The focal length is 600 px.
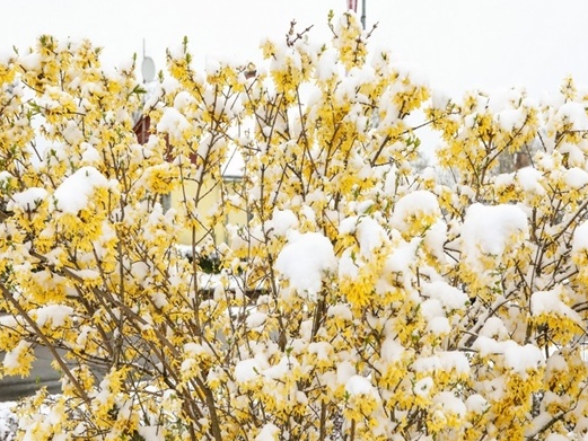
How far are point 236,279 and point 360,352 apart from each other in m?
1.58

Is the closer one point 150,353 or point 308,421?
point 308,421

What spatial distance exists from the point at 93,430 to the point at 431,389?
7.22 ft

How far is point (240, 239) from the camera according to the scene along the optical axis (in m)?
3.74

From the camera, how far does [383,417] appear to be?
104 inches

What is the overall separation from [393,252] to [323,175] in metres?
1.27

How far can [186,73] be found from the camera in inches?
136

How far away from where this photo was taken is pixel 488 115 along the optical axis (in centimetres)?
347

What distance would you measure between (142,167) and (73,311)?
0.99m

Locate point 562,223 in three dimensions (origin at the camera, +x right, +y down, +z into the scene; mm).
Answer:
(1503, 18, 3257)

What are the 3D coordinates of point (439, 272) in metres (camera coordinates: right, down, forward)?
(0.82, 0.29, 3.31)

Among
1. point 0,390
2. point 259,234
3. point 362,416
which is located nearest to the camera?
point 362,416

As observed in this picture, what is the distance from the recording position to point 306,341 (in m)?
3.04

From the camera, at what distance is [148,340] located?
350cm

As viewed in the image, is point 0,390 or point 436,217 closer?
point 436,217

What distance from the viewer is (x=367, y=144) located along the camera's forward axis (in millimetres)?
3526

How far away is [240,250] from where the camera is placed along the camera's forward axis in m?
3.71

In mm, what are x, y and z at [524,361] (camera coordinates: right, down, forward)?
(1081, 663, 2733)

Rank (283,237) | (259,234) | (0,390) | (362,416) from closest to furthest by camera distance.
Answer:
(362,416), (283,237), (259,234), (0,390)

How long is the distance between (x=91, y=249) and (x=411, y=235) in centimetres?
156

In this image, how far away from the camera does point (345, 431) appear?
333 centimetres

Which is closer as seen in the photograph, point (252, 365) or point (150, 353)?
point (252, 365)

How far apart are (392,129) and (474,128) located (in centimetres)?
63
